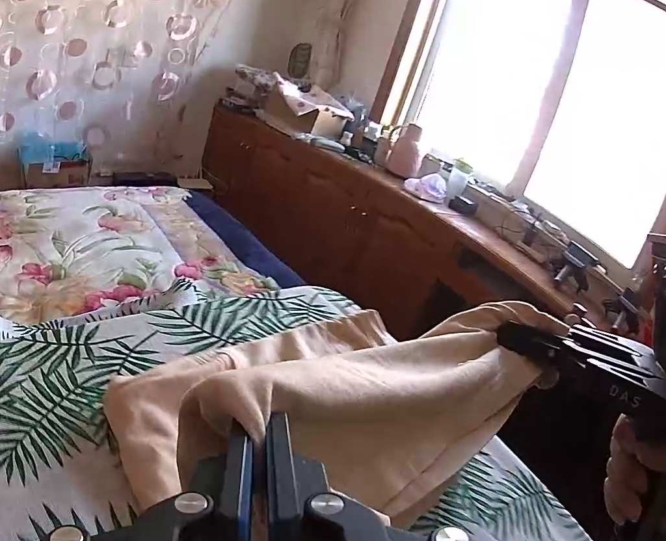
I want to know how far the spot at pixel (27, 177) is from the spot at pixel (244, 253). I need it in feet. Round it.
roughly 3 feet
How far away does the spot at pixel (27, 177) sit from the point where this was shot? I need it in feet. Round it.
roughly 4 feet
How far off is the spot at pixel (232, 89) from whoever took this picture? I need it in feet. Round it.
roughly 6 feet
From the camera's point of view, is the spot at pixel (480, 25) or the spot at pixel (244, 253) farther away?
the spot at pixel (480, 25)
Distance, the spot at pixel (190, 286) to the spot at pixel (300, 250)? I need it in feet. Round it.
roughly 4 feet
